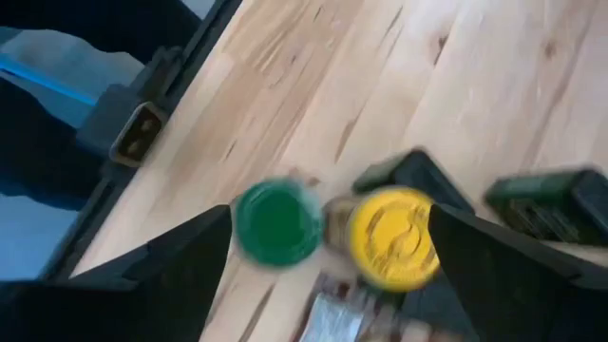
Operator: How far must I push the gripper forward so the fingertips line up with the green-lidded jar located at (277, 210), in centimeters? Answer in a sentence.
Robot: The green-lidded jar located at (277, 210) is 3.1 cm ahead.
Operator: Gripper aimed at the green-lidded jar located at (277, 210), within 1 cm? True or false?
Robot: false
